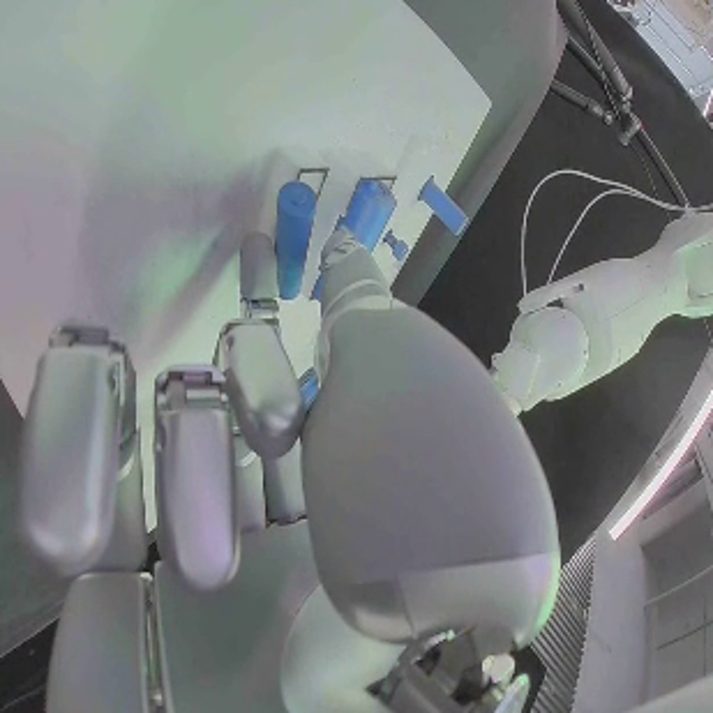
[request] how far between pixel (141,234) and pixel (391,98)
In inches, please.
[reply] 5.2
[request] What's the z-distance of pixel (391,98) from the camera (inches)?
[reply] 5.6
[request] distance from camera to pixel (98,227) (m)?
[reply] 0.067
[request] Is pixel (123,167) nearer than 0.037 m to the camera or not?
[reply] no
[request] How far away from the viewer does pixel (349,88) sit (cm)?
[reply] 11.6
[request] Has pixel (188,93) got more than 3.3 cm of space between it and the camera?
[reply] yes
